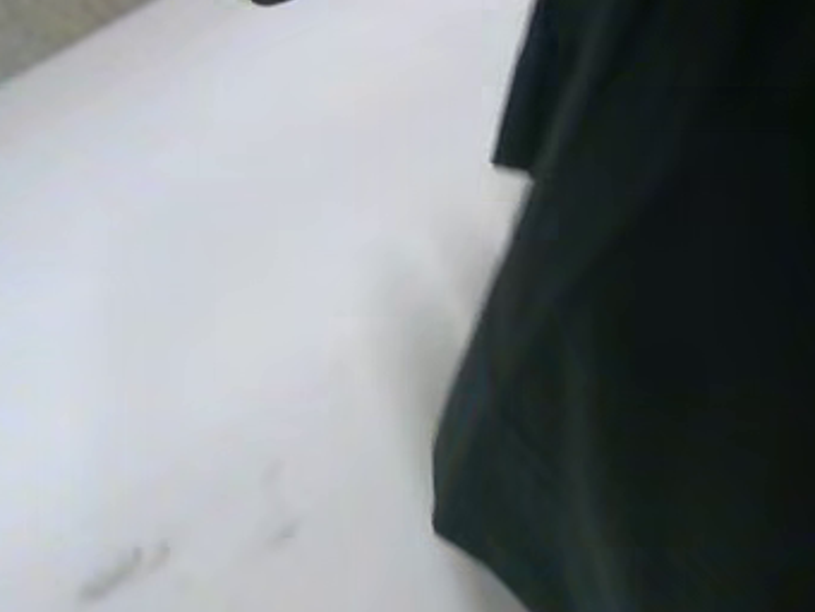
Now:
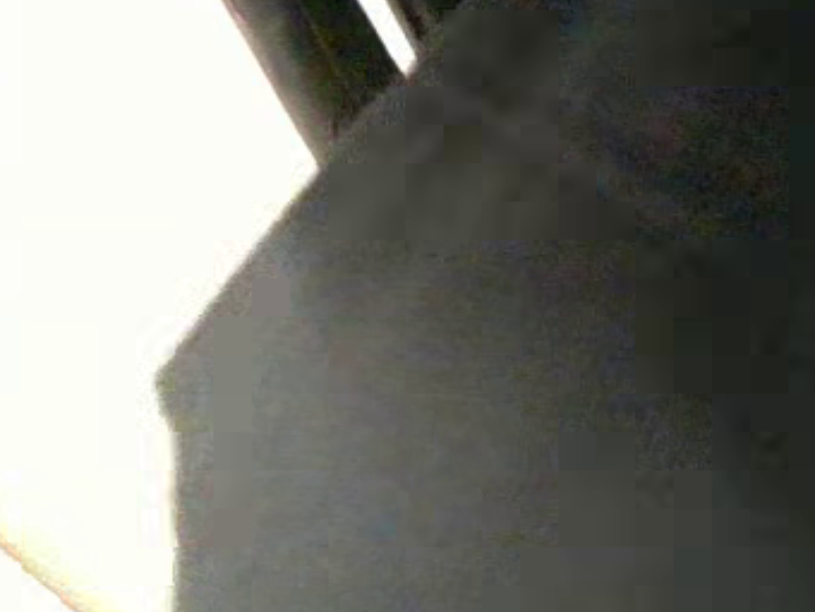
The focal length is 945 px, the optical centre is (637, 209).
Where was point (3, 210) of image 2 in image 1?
out of view
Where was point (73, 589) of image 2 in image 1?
out of view
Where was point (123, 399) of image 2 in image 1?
out of view
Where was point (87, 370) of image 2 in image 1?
out of view
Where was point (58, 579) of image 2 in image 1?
out of view
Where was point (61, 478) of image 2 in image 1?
out of view
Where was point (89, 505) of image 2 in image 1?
out of view
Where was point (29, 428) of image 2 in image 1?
out of view
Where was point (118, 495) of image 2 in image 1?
out of view
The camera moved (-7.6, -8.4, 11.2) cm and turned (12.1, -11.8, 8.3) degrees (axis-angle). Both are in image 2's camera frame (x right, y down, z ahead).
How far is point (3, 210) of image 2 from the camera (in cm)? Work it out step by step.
Same point in image 1: out of view, so can't triangulate
Estimated depth ≈ 56.4 cm
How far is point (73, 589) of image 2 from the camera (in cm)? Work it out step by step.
Same point in image 1: out of view, so can't triangulate
Estimated depth ≈ 62.3 cm
